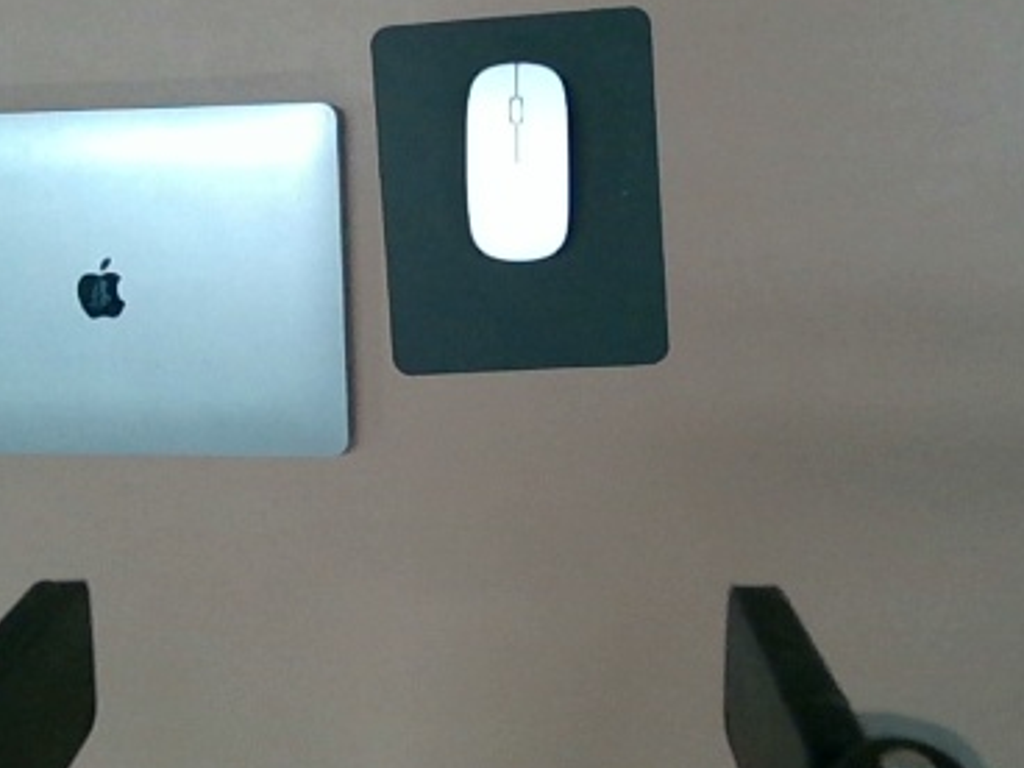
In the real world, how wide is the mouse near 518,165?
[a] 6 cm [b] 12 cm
a
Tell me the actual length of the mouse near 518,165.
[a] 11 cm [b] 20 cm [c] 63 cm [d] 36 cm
a
